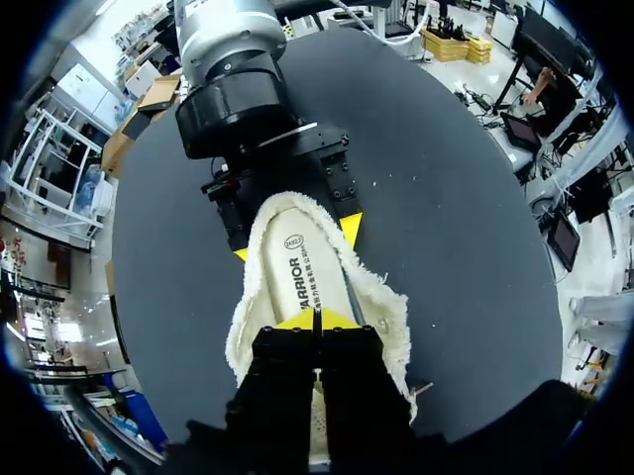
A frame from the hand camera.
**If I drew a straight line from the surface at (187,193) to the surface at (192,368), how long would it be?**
~0.241 metres

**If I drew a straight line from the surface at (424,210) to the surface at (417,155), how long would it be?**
~0.064 metres

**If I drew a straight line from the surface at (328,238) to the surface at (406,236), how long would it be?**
~0.077 metres

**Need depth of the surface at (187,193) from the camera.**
~0.252 metres

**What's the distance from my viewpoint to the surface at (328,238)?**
~0.166 metres

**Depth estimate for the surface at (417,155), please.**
~0.201 metres

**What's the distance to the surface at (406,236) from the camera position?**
~0.185 metres

